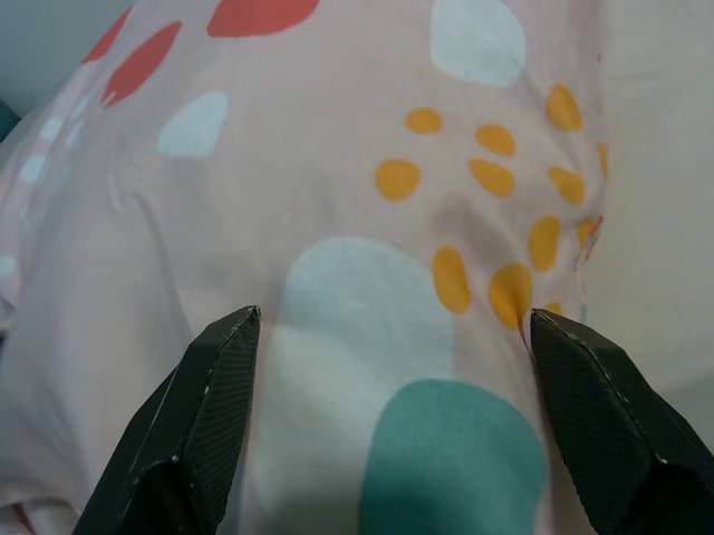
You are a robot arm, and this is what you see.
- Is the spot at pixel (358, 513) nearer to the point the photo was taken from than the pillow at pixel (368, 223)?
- yes
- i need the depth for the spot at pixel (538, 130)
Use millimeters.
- 139 millimeters
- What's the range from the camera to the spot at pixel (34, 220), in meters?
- 0.178 meters
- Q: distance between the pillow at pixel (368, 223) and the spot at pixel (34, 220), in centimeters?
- 14.7 centimeters
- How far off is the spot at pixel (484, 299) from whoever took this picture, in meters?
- 0.113 meters
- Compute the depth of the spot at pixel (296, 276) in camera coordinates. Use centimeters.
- 11.4 centimeters
